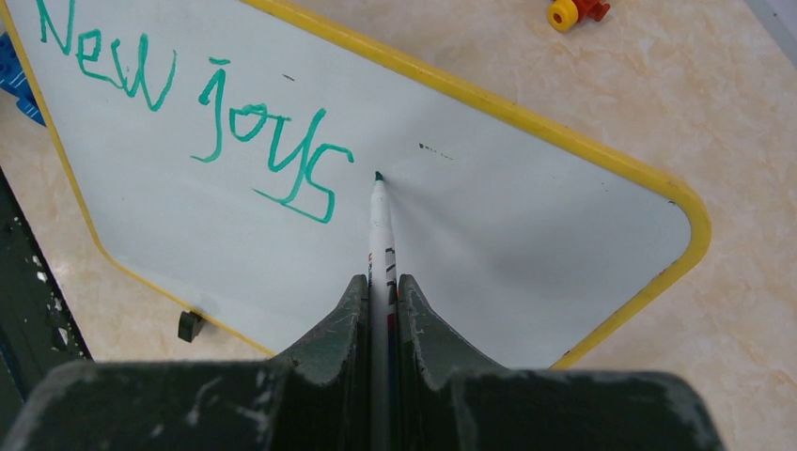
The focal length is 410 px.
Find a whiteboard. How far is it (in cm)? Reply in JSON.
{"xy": [227, 121], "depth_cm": 20.0}
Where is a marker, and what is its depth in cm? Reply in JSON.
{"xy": [382, 293], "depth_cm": 11.7}
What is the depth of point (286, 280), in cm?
26.7
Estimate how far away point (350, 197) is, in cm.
19.9
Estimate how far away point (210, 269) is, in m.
0.30
